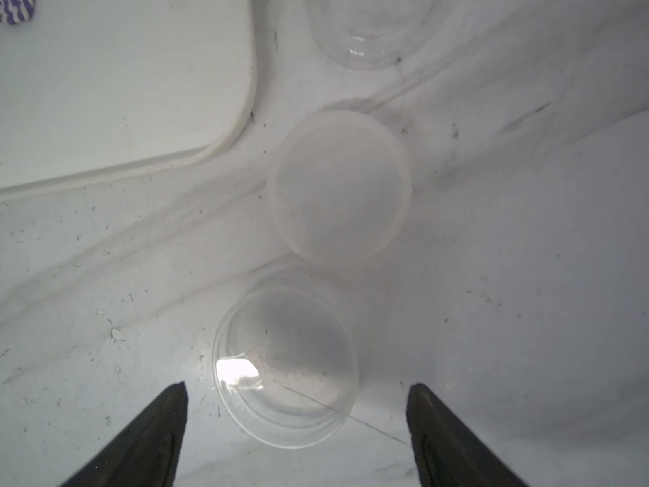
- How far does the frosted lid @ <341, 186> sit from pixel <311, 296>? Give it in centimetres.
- 4.7 cm
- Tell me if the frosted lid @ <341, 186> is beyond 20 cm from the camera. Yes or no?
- no
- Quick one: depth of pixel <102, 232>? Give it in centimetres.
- 13.4 cm
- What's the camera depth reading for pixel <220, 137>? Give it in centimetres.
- 11.8 cm
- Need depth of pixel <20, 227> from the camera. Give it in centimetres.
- 14.1 cm
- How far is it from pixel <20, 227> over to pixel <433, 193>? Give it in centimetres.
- 22.3 cm
